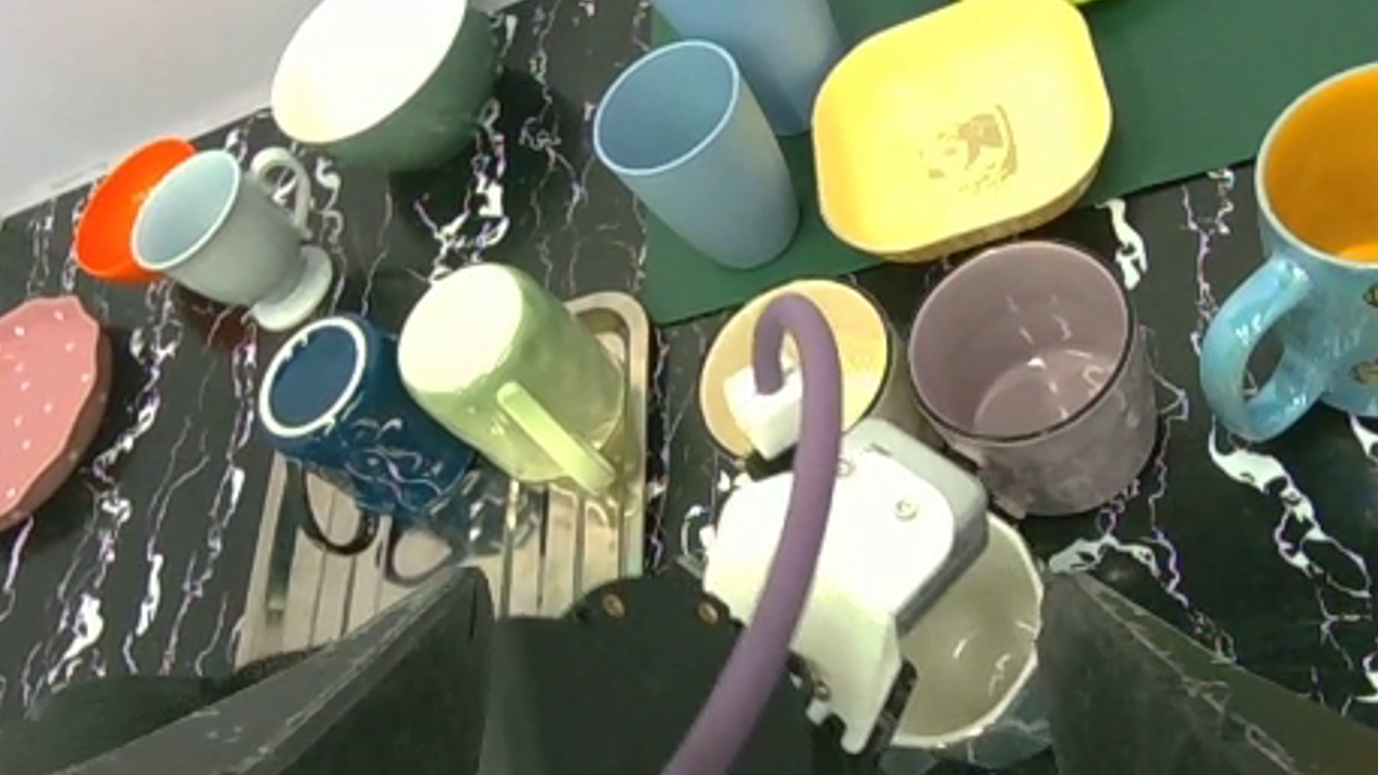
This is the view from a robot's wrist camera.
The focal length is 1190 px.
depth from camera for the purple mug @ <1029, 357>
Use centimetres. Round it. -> It's roughly 51 cm from the lens.
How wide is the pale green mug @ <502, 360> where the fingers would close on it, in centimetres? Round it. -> About 8 cm across.
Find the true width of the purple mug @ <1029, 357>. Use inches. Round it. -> Somewhere near 4 in.
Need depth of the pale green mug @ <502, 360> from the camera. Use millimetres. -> Around 555 mm.
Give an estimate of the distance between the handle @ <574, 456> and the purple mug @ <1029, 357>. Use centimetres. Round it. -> About 22 cm.
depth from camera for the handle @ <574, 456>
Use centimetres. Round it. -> 57 cm.
